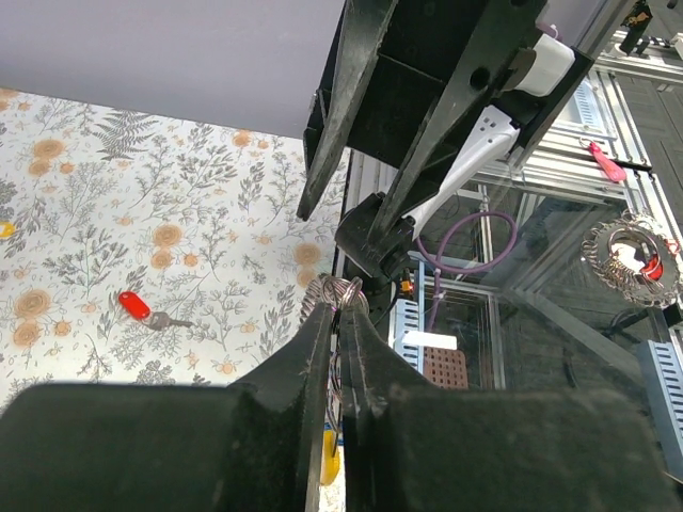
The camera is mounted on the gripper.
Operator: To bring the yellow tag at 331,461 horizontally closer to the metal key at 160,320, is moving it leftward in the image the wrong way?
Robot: No
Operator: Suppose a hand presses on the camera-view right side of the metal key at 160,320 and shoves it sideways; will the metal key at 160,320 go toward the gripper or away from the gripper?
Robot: Away from the gripper
